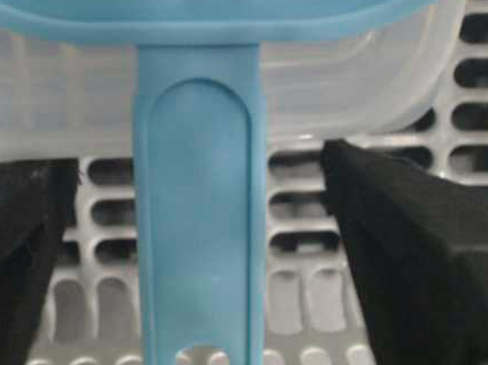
In this picture, how far from the camera is the handle, in cm? A rough figure will do. Leave out the unit.
14
Check whether the width of the handle is under 1 cm. (Y/N)
N.
